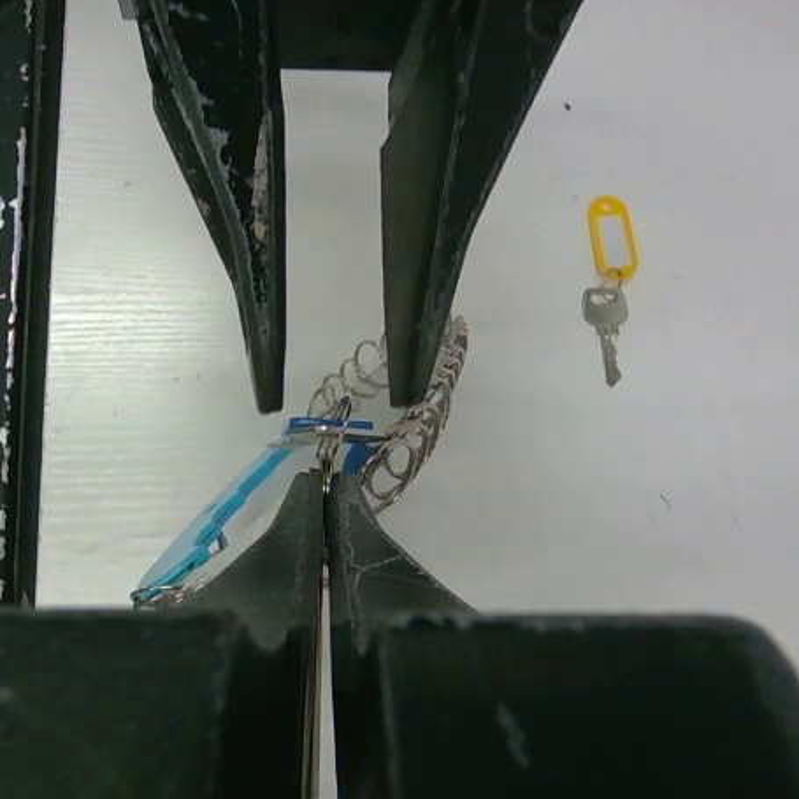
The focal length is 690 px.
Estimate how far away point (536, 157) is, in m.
0.369
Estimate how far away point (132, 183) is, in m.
0.331
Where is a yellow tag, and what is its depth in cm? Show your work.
Position in the image: (608, 216)
Edges: (603, 196), (620, 281)
Span in the image = √((620 - 603)² + (281 - 196)²) = 87 px
Real span ≈ 4.9 cm
Depth = focal length · real span / span in the image = 690 · 4.9 / 87 = 38.9 cm
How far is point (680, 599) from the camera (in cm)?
34.5
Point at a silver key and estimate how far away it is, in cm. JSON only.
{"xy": [604, 304], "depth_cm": 36.2}
